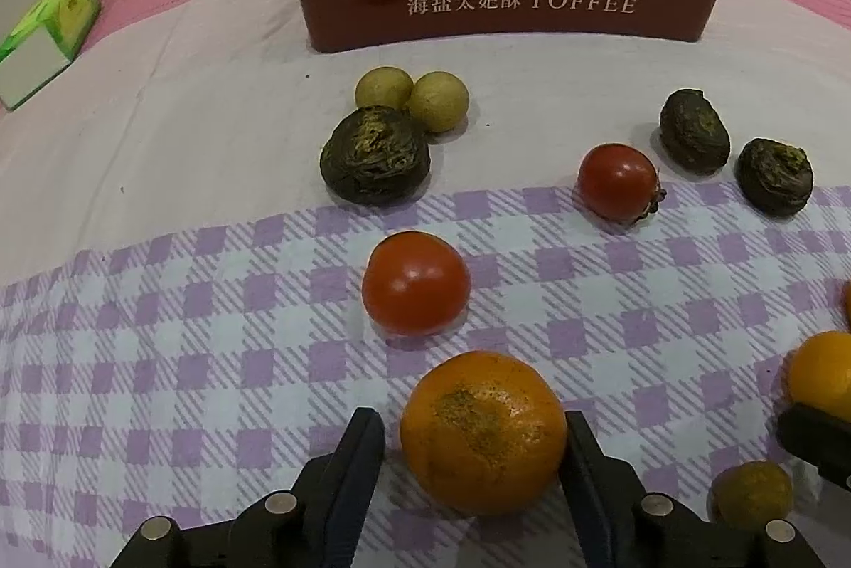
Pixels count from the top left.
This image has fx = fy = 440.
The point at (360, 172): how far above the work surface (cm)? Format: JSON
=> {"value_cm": 1.8}
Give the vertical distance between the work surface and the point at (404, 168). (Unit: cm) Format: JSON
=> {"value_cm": 1.5}
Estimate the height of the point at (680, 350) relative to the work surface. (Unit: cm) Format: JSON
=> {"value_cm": 0.0}
